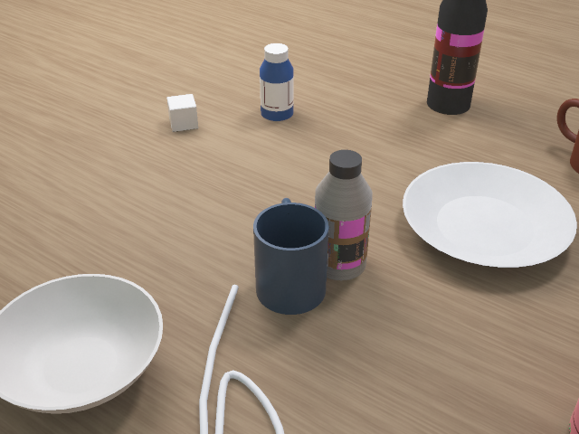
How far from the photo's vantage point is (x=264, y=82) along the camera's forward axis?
93.0 centimetres

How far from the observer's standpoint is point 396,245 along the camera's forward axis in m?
0.762

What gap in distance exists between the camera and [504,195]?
81.9cm

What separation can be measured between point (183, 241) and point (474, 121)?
43.7 centimetres

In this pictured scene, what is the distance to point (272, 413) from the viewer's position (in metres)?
0.588

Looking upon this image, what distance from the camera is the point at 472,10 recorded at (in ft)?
2.898

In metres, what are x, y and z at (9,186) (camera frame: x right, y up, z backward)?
(-0.330, 0.036, -0.844)

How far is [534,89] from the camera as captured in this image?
3.367 feet

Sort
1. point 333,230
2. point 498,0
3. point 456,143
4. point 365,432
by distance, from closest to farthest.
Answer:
point 365,432, point 333,230, point 456,143, point 498,0

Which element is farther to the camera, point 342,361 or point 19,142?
point 19,142

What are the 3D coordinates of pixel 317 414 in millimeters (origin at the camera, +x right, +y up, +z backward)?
(24, -164, -595)

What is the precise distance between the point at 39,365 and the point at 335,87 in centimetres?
58.7

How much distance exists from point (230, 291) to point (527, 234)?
326mm

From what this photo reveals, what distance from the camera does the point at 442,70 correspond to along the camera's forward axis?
0.939m

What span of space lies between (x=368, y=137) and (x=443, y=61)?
0.460ft

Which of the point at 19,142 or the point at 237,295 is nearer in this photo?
the point at 237,295

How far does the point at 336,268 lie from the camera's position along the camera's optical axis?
71.0cm
